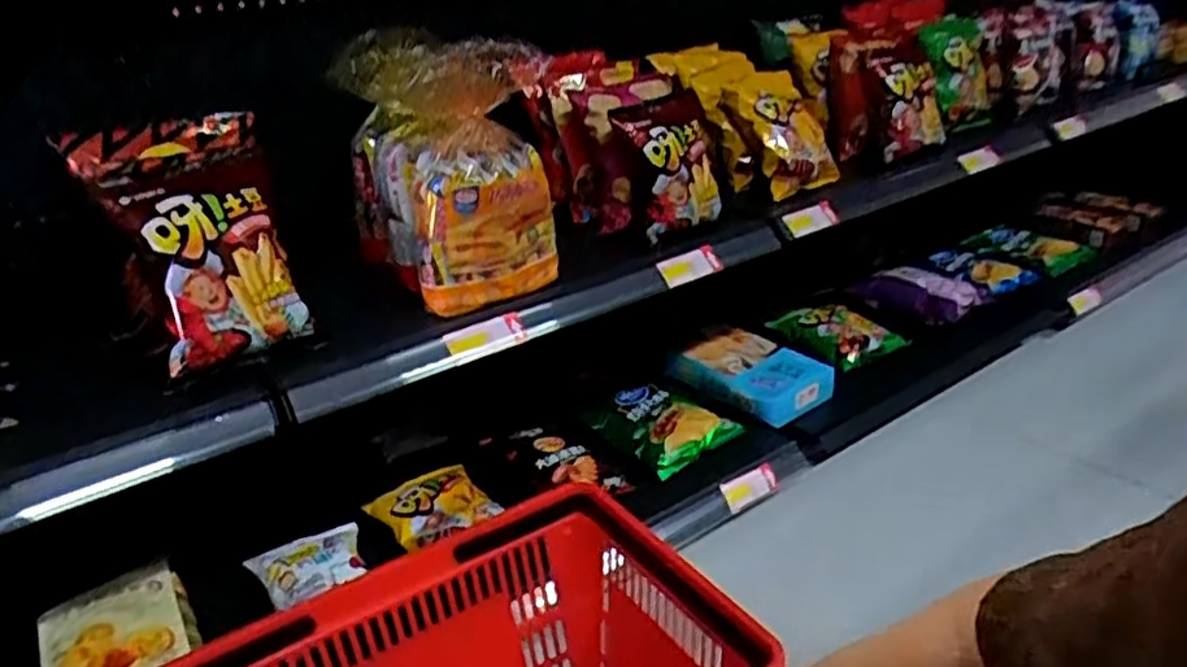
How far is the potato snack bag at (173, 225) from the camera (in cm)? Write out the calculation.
Edges: (149, 123), (222, 363)
Physical size ≈ 26.9 cm
Apparent size = sqrt((222 - 149)^2 + (363 - 123)^2) = 251 px
Focal length ≈ 810 px
Distance from the camera = focal length * physical size / apparent size = 810 * 26.9 / 251 = 86.8 cm
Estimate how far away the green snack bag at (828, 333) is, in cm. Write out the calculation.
Edges: (764, 323), (909, 342)
Physical size ≈ 25.6 cm
Apparent size = sqrt((909 - 764)^2 + (342 - 323)^2) = 146 px
Distance from the camera = focal length * physical size / apparent size = 810 * 25.6 / 146 = 142.0 cm
